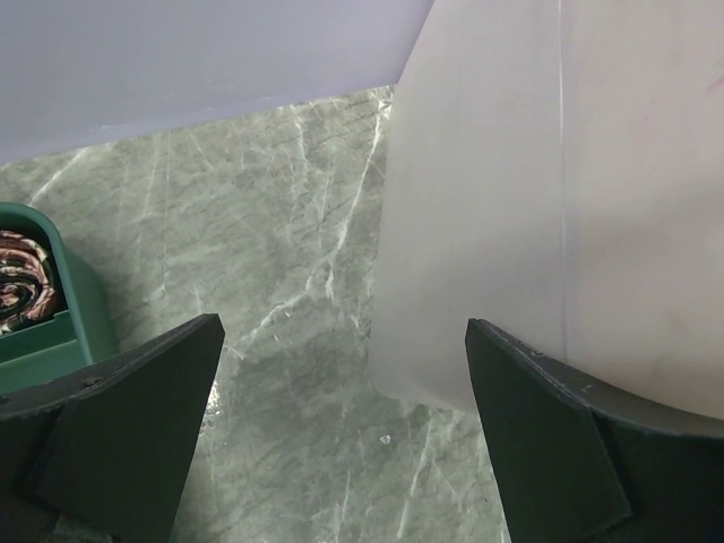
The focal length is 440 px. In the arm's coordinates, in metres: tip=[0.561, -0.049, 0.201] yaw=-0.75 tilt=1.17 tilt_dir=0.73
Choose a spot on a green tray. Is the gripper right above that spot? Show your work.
Green tray: at (71, 304)
Where the gripper would land: (304, 365)
Gap right in the image ≈ -0.125 m
Gap up in the image ≈ 0.021 m
Image right, in the arm's axes = (cos(yaw), sin(yaw)) = (cos(-0.75), sin(-0.75)) = (0.732, -0.682)
Image up, in the arm's axes = (-sin(yaw), cos(yaw)) = (0.682, 0.732)
Move = gap right × image right + gap up × image up = -0.125 × (0.732, -0.682) + 0.021 × (0.682, 0.732) = (-0.077, 0.101) m
New position = tip + move = (0.561, -0.049) + (-0.077, 0.101) = (0.484, 0.052) m
Distance to move = √((-0.077)² + 0.101²) = 0.127 m
Lined up (within 0.02 m)? 0.127 ≥ 0.02, so no
